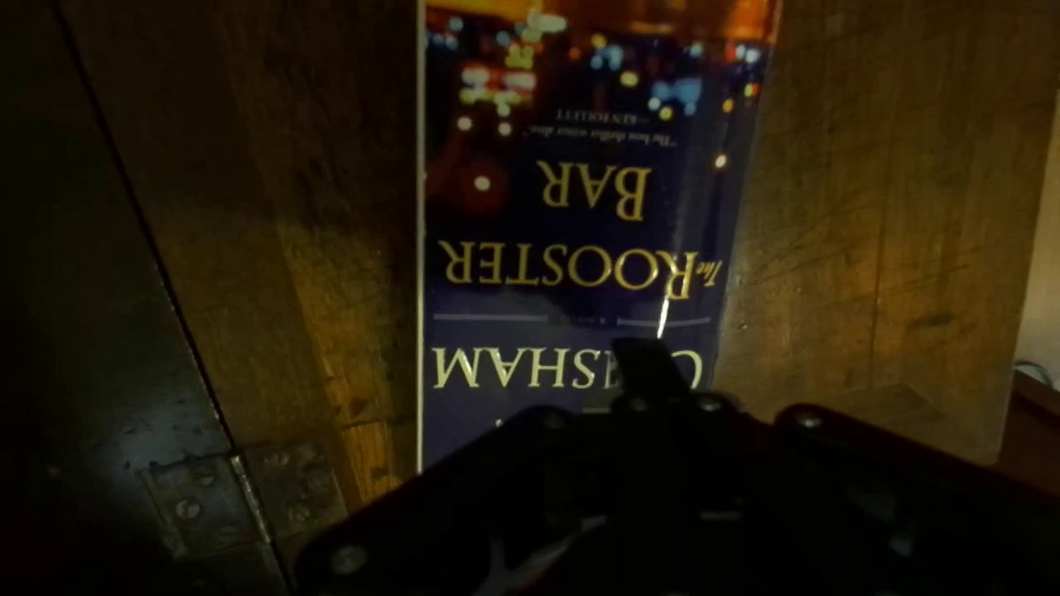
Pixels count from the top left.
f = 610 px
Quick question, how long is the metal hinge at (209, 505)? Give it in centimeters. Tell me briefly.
I'd say 6.6 cm.
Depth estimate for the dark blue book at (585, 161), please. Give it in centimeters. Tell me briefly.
The depth is 17.9 cm.
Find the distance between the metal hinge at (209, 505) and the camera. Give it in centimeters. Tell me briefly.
23.0 cm.
